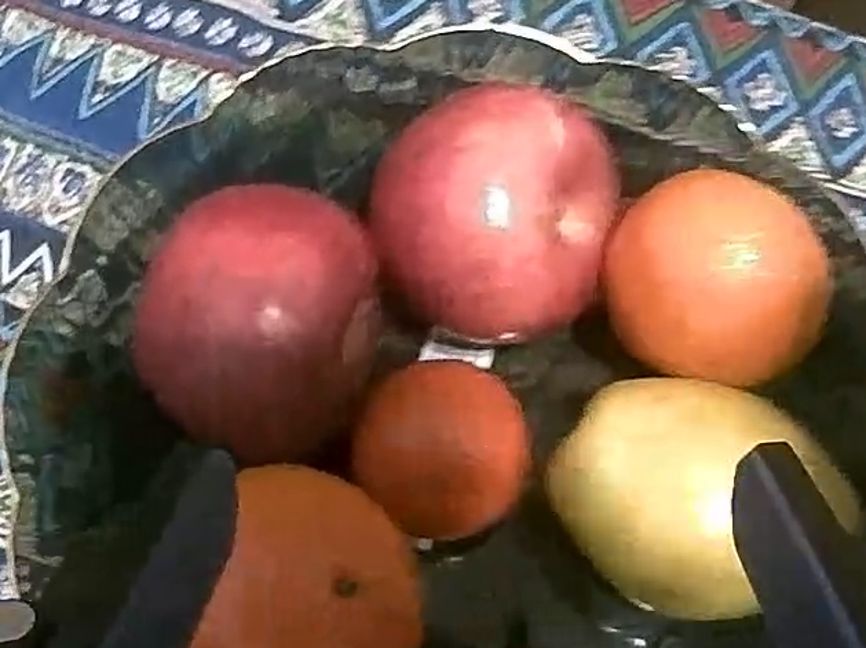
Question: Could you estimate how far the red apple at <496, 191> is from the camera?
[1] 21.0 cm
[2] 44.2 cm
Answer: 1

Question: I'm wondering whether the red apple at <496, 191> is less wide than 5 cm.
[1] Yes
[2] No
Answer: 2

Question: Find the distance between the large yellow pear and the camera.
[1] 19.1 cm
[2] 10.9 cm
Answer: 1

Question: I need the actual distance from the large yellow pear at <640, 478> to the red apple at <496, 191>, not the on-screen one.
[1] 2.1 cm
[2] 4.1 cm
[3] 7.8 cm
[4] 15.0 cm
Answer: 3

